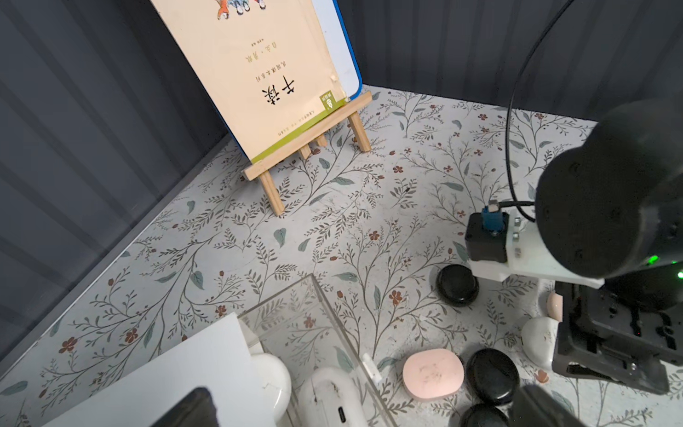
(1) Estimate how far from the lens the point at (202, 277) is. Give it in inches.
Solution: Around 16.5 in
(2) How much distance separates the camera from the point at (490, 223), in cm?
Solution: Around 23.2 cm
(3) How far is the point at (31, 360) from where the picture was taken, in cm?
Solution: Around 38.0 cm
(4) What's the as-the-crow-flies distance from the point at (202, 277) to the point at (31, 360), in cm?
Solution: Around 19.9 cm
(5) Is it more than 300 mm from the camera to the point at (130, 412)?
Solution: No
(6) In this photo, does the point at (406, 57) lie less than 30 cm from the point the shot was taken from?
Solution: No
